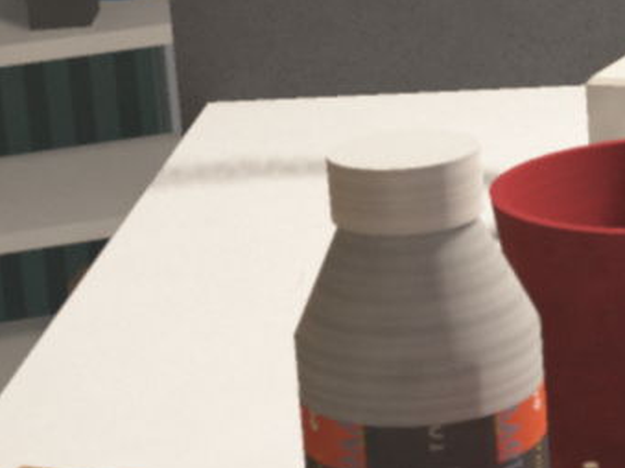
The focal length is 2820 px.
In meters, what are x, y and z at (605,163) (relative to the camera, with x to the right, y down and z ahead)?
(0.070, -0.017, 0.669)

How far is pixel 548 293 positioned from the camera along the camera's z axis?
61.7 cm

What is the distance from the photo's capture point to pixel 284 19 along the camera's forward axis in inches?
42.99

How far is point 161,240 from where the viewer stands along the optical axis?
36.46 inches

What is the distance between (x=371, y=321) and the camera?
1.754 ft

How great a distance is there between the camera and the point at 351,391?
1.761 feet

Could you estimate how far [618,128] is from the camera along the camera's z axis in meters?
0.88

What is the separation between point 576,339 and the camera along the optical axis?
0.62 metres

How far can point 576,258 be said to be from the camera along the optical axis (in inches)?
23.88

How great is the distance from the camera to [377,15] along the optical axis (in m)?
1.09
